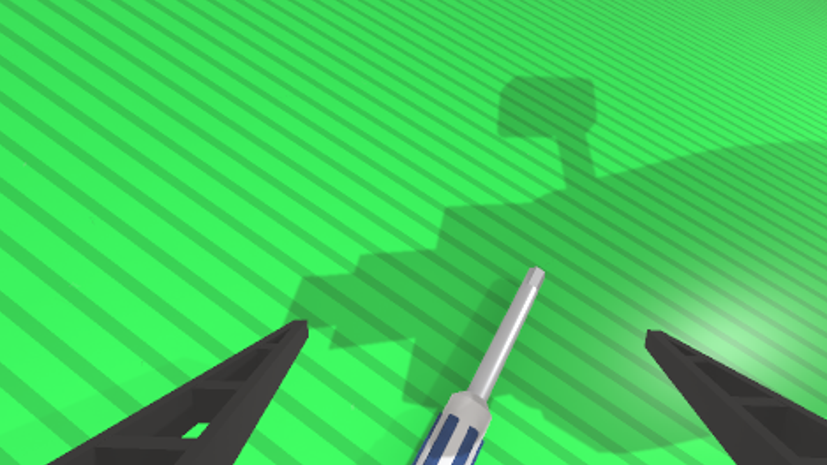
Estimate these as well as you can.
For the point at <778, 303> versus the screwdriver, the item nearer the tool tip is the screwdriver.
